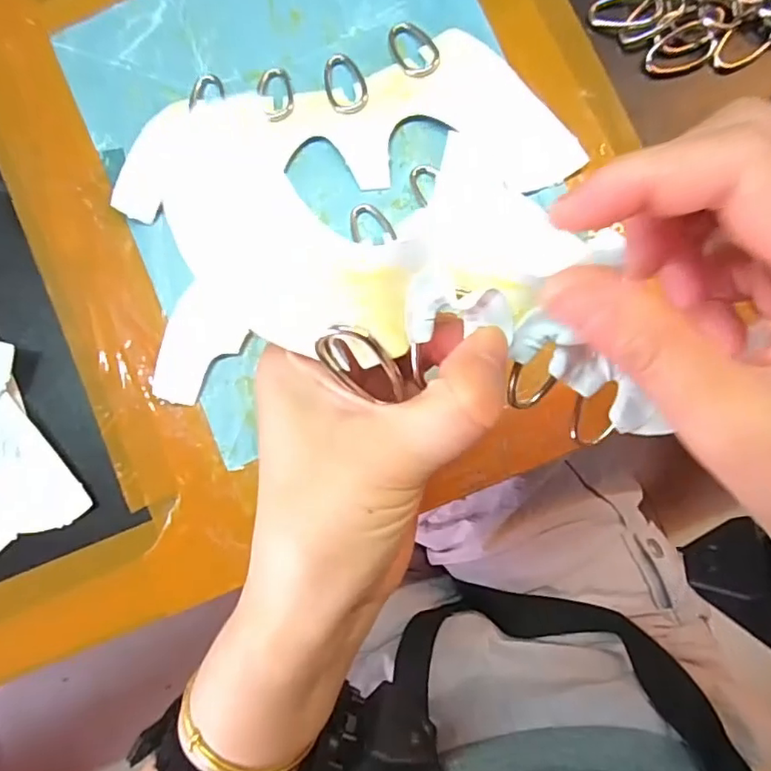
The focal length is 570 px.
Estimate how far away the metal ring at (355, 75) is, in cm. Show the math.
Endpoints: (335, 54), (353, 113)
Actual size ≈ 3.1 cm
Apparent size = √((353 - 335)² + (113 - 54)²) = 62 px
Distance from the camera = focal length · actual size / apparent size = 570 · 3.1 / 62 = 28.5 cm
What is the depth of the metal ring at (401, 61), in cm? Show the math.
Endpoints: (411, 23), (411, 77)
Actual size ≈ 2.7 cm
Apparent size = 77 - 23 = 54 px
Distance from the camera = focal length · actual size / apparent size = 570 · 2.7 / 54 = 28.5 cm
